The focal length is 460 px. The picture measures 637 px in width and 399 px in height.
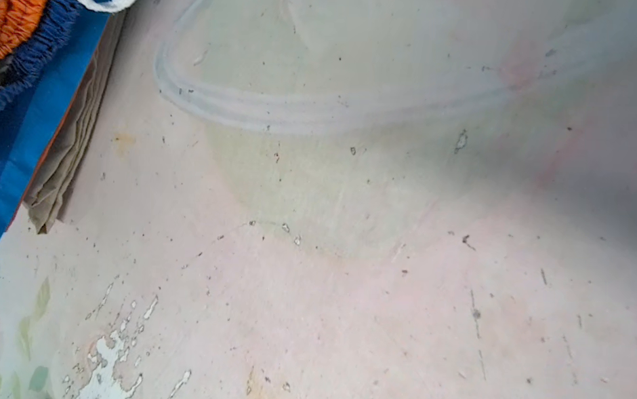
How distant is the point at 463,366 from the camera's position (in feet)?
0.584

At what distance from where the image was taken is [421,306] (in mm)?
189

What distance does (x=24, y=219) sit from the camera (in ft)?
1.139

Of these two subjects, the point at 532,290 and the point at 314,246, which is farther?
the point at 314,246

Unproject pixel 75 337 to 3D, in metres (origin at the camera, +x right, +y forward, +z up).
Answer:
(-0.165, 0.300, -0.088)

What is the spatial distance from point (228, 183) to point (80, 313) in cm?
14.7

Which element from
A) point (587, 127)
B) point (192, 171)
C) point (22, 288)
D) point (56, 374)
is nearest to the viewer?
point (587, 127)

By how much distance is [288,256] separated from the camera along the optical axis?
223mm

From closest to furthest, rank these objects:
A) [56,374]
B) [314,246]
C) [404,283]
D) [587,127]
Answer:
[587,127], [404,283], [314,246], [56,374]

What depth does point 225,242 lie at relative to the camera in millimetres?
244

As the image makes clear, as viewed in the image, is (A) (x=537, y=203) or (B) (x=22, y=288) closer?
(A) (x=537, y=203)

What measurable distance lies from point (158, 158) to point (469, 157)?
18.4 centimetres

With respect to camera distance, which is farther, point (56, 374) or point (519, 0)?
point (56, 374)

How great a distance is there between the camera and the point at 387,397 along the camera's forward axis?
191 mm

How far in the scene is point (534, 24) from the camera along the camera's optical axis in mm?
178

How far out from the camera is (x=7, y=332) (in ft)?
1.131

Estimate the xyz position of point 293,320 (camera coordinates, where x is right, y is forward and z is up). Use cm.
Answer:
(-1.3, 21.8, -5.4)

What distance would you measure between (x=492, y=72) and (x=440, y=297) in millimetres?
85

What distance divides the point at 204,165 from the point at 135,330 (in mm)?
104

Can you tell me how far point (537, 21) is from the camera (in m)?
0.178

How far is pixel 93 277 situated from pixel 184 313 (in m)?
0.088

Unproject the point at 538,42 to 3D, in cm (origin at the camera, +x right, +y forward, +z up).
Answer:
(8.1, 17.7, 5.5)

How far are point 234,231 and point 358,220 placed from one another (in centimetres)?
7.2
